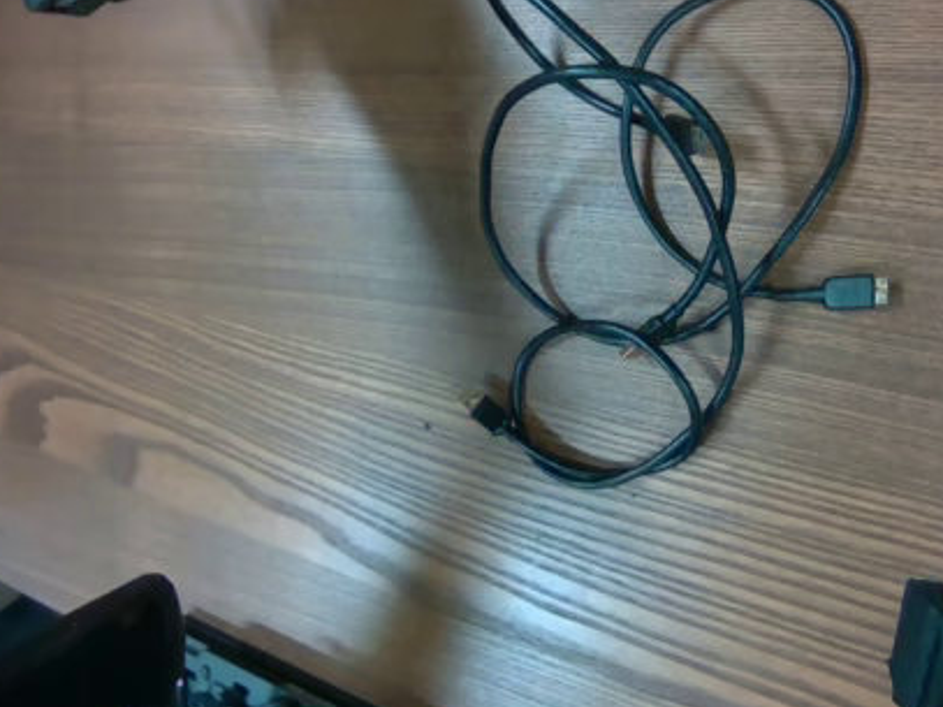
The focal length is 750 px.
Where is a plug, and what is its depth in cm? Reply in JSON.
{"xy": [853, 293], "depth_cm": 32.8}
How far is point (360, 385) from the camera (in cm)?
47.2
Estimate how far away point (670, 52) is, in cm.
36.5
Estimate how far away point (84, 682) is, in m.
0.074
